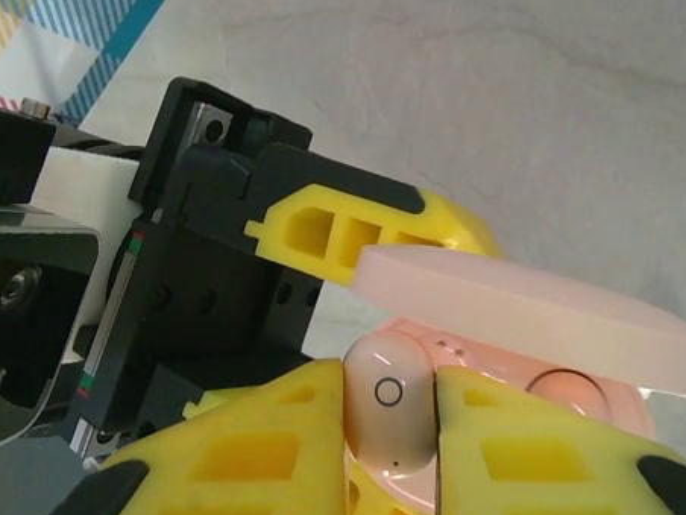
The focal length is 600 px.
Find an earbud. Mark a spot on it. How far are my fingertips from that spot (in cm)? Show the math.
Where the fingertips would meet: pixel (390, 397), depth ≈ 9.3 cm
Earbud: pixel (390, 375), depth ≈ 8.4 cm
Ahead = object depth - fingertip depth = 8.4 - 9.3 = -0.9 cm
Right of the fingertips ≈ 0.0 cm
Down from the fingertips ≈ -0.6 cm
Distance = sqrt(ahead^2 + right^2 + down^2) = sqrt((-0.9)^2 + 0.0^2 + (-0.6)^2) = 1.1 cm
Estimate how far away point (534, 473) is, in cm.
7.0
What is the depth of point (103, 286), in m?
0.15
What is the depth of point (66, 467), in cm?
53.3
